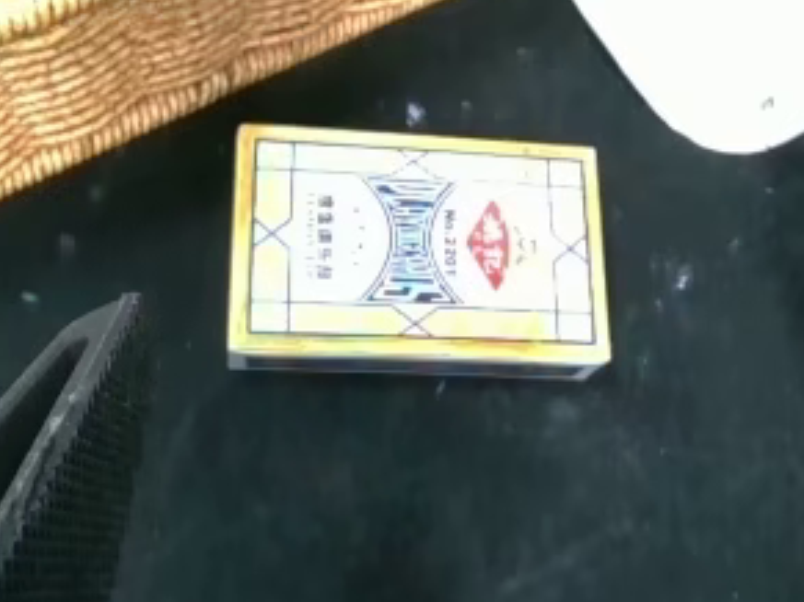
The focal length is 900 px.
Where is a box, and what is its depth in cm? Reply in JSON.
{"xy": [418, 263], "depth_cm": 22.6}
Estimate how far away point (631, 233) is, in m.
0.256
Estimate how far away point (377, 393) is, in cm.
23.3
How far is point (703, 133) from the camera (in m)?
0.266
